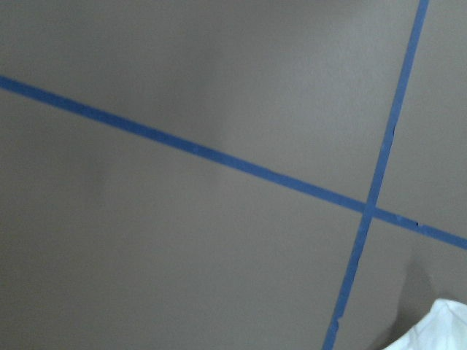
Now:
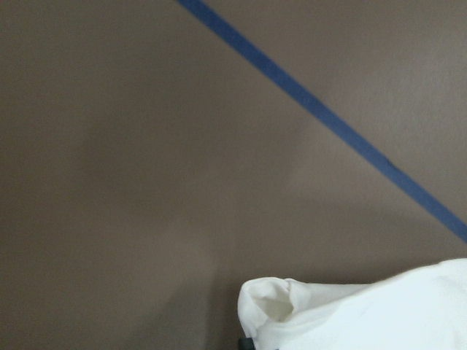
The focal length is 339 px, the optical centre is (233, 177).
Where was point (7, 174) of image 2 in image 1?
out of view
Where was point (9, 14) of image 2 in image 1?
out of view
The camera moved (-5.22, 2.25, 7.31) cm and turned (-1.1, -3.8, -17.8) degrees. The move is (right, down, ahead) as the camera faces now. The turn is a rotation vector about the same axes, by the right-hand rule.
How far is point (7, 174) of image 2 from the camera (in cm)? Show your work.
In image 1: out of view, so can't triangulate
Depth by eye ≈ 18.8 cm
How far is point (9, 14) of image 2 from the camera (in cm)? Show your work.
In image 1: out of view, so can't triangulate
Depth by eye ≈ 18.7 cm
